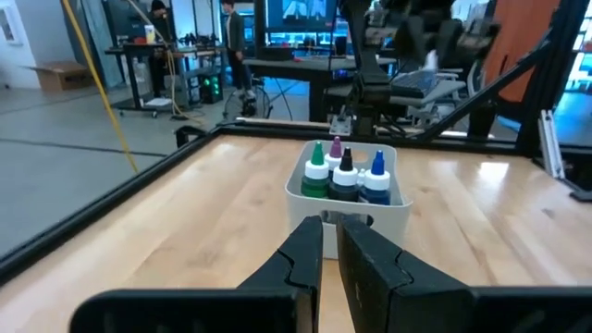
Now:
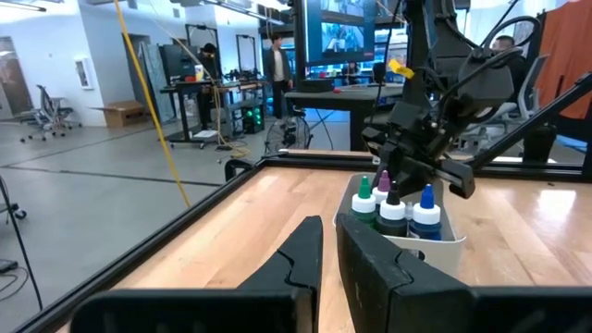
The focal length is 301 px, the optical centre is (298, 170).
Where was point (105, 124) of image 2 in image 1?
[40, 86]
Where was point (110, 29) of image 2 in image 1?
out of view
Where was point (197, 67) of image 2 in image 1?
[148, 28]
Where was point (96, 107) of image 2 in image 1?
[27, 67]
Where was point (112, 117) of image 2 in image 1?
[48, 79]
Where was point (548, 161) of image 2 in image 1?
[489, 136]
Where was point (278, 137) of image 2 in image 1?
[237, 108]
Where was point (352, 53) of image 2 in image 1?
[314, 22]
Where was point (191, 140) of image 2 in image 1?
[142, 108]
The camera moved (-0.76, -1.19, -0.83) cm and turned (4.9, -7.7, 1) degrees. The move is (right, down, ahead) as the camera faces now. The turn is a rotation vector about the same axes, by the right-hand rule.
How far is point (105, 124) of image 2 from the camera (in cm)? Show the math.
Match in image 1: (40, 86)
Lens distortion: small
With the camera's turn undone = (40, 86) rotated by (-4.9, 7.7, -1) degrees = (106, 123)
Shift in x = 106 - 105 = 1 px, too small to triangulate
Depth by eye ~ 581.7 cm
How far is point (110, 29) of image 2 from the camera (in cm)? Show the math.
Match in image 1: out of view, so can't triangulate
Depth by eye ~ 560.3 cm
